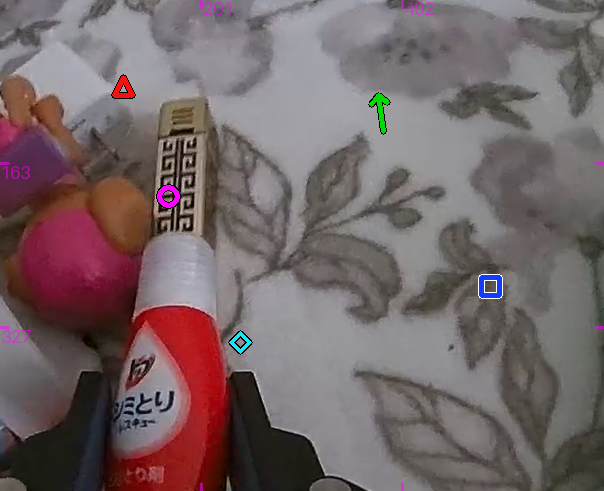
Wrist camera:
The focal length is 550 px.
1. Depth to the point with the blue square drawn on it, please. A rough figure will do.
0.16 m
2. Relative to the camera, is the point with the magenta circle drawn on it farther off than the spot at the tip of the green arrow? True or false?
false
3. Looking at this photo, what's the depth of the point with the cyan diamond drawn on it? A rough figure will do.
0.15 m
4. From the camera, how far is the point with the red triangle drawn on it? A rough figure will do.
0.20 m
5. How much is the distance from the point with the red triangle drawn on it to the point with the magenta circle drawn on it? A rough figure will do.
0.08 m
